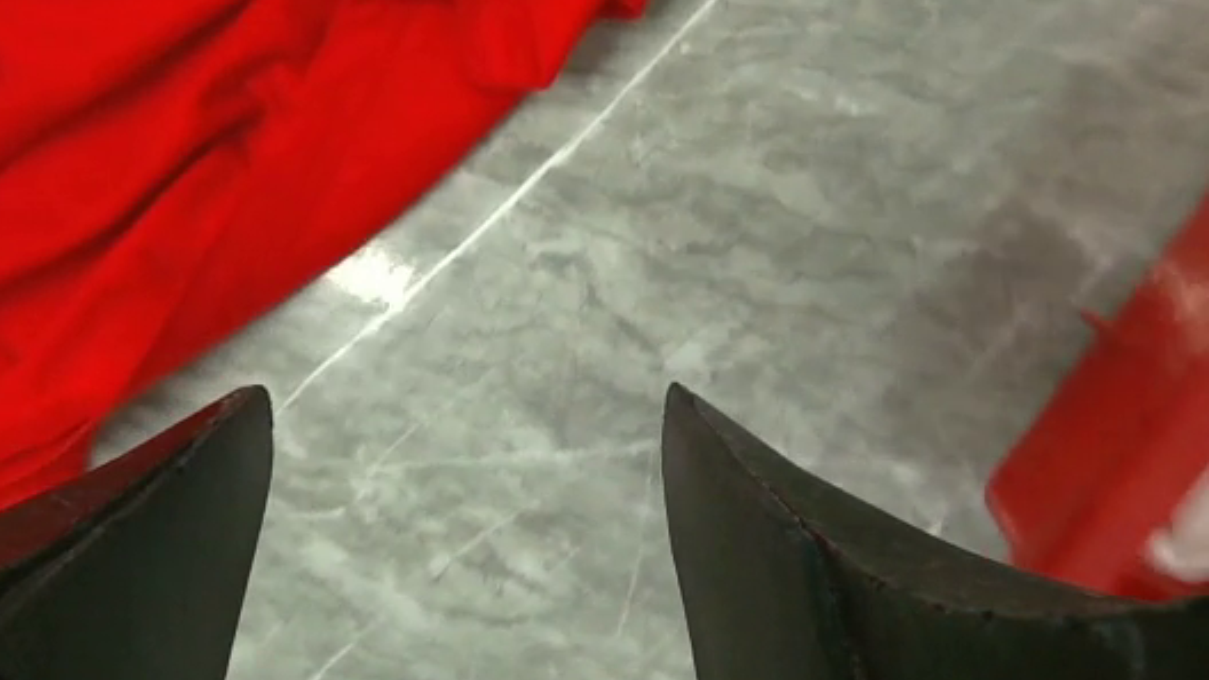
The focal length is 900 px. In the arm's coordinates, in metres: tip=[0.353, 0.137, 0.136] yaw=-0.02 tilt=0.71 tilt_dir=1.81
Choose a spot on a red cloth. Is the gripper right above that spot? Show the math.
Red cloth: at (117, 33)
Where the gripper would land: (569, 281)
Gap right in the picture ≈ -0.134 m
Gap up in the picture ≈ 0.073 m
Picture right, in the arm's axes = (cos(yaw), sin(yaw)) = (cos(-0.02), sin(-0.02)) = (1.000, -0.020)
Picture up, in the arm's axes = (-sin(yaw), cos(yaw)) = (0.020, 1.000)
Move = gap right × picture right + gap up × picture up = -0.134 × (1.000, -0.020) + 0.073 × (0.020, 1.000) = (-0.133, 0.076) m
Target = tip + move = (0.353, 0.137) + (-0.133, 0.076) = (0.220, 0.213) m
Distance to move = √((-0.133)² + 0.076²) = 0.153 m
Lined up (within 0.02 m)? 0.153 ≥ 0.02, so no
